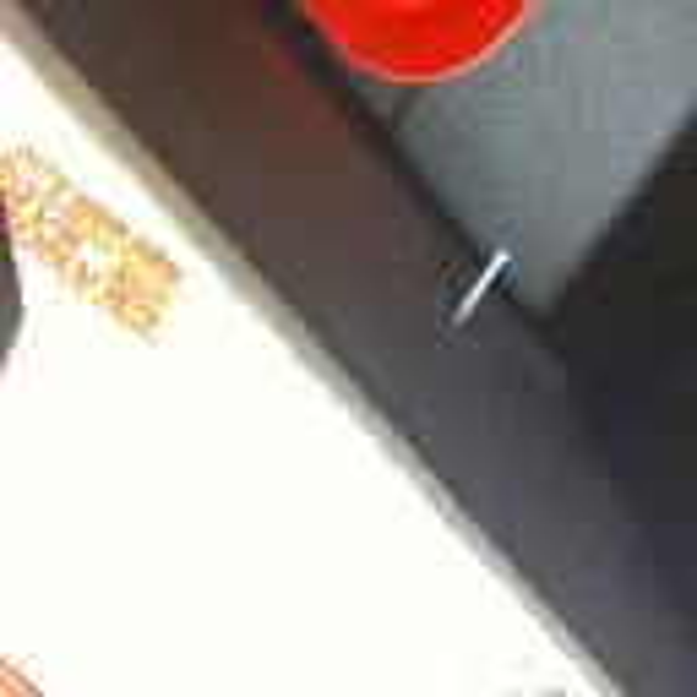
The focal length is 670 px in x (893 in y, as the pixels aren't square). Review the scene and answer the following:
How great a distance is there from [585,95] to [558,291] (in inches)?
2.52

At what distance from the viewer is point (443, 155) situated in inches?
11.53

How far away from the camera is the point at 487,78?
284 mm

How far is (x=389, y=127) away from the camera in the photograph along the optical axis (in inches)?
11.37

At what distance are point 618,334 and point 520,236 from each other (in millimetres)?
57

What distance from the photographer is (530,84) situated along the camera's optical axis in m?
0.284

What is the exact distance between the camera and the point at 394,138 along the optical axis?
29.0cm

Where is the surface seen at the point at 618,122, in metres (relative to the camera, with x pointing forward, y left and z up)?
(0.285, -0.113, 0.071)

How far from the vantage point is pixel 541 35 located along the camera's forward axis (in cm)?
27.9

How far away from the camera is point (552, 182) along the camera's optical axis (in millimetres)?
294

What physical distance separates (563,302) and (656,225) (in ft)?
0.148

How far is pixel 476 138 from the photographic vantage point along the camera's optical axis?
291mm

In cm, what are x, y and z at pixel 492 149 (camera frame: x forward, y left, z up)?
(29.2, -6.2, 6.4)

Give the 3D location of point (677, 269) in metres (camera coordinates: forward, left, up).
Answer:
(0.299, -0.145, 0.025)

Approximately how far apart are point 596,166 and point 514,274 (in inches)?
1.89

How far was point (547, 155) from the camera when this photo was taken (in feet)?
0.955

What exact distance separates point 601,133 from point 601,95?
1.2 cm

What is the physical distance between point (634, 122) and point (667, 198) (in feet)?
0.096
